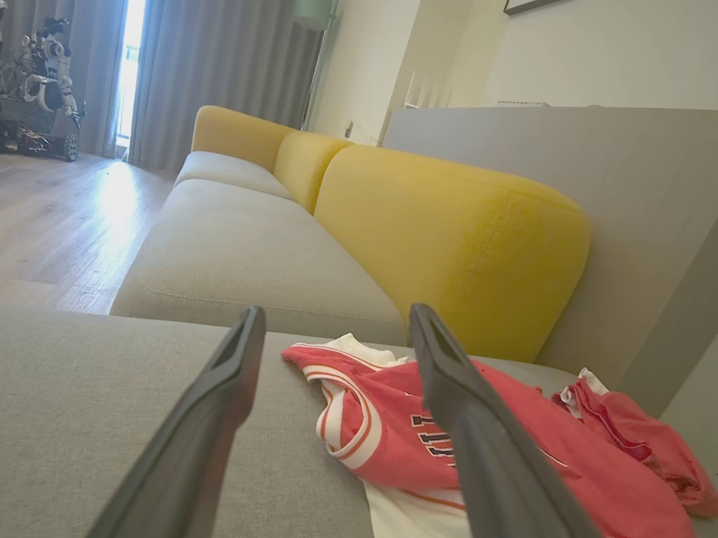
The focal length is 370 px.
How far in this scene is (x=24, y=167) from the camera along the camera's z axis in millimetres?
2078

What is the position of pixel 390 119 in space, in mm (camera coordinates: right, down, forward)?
(158, -754, 1894)

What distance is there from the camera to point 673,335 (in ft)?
2.425

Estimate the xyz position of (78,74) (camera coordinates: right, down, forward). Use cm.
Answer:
(-225.9, -158.3, 278.8)

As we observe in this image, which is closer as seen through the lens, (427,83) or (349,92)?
(427,83)

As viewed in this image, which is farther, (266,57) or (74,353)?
(266,57)

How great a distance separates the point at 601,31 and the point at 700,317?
0.971m

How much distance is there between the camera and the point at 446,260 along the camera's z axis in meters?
0.770

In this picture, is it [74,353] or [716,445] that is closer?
[74,353]

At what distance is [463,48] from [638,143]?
1.376 meters

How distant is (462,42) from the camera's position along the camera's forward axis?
6.189ft

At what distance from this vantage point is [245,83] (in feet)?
10.815

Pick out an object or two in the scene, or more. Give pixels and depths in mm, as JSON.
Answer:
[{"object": "jersey", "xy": [379, 441], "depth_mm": 281}, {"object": "grey panel", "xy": [641, 194], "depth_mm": 763}]

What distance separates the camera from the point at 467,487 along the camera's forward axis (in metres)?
0.067

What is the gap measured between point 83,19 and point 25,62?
599 mm

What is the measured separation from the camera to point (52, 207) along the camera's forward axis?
1633mm

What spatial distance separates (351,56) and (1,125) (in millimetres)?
2409

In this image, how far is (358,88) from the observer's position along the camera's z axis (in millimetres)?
2338
